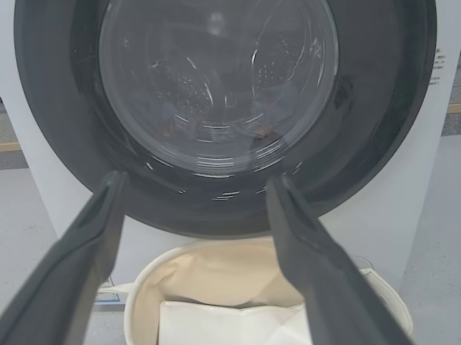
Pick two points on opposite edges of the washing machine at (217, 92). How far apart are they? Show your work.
Actual size ≈ 59.3 cm
Edge pixels: (0, 92), (450, 92)
Size in pixels = 450 - 0 = 450 px
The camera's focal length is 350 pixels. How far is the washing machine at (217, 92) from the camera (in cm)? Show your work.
Depth = focal length * actual size / size in pixels = 350 * 59.3 / 450 = 46.1 cm
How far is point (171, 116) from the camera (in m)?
0.506
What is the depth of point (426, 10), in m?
0.355
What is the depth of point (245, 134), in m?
0.511
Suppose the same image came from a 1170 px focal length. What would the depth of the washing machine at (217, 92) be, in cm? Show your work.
Depth = focal length * actual size / size in pixels = 1170 * 59.3 / 450 = 154.2 cm
